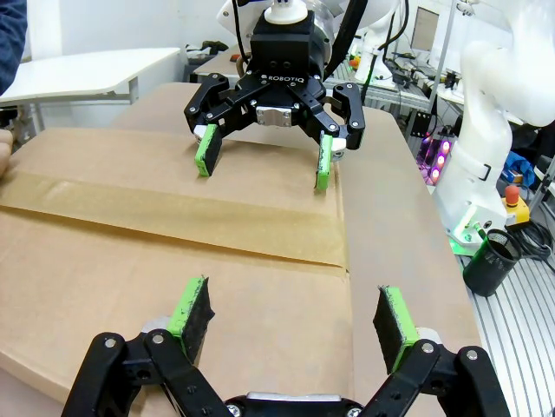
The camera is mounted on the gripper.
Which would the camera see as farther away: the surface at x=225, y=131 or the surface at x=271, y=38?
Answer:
the surface at x=225, y=131
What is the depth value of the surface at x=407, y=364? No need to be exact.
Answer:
0.08 metres
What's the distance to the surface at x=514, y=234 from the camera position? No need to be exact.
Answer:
0.61 metres
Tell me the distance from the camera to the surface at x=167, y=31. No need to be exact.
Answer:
2.35 metres
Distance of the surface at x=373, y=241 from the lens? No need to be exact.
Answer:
0.36 metres
